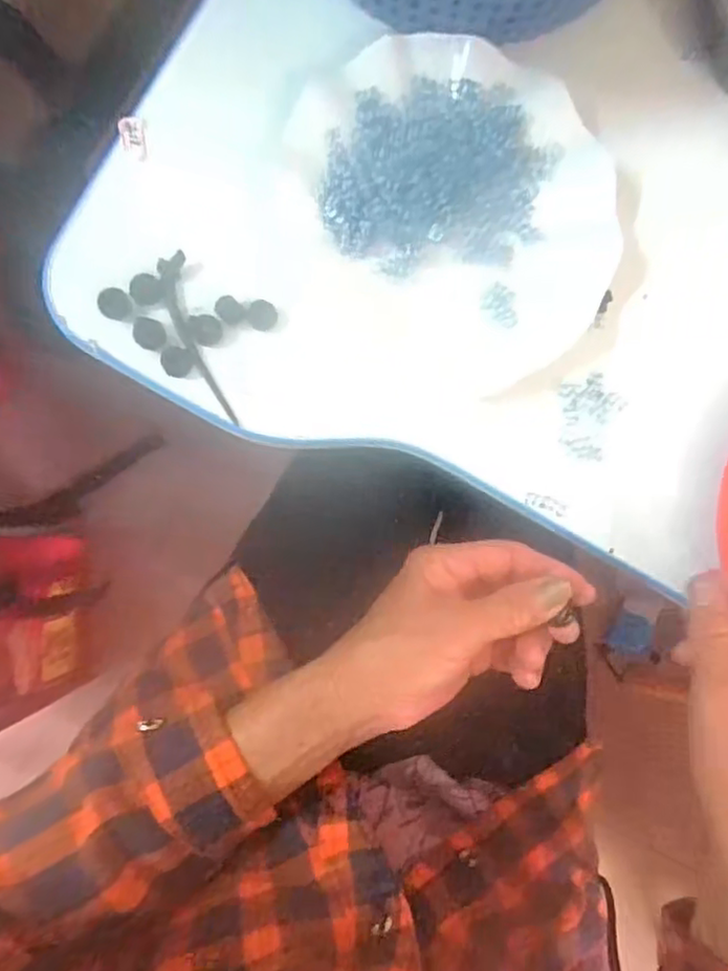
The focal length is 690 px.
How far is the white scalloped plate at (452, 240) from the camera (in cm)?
37.9
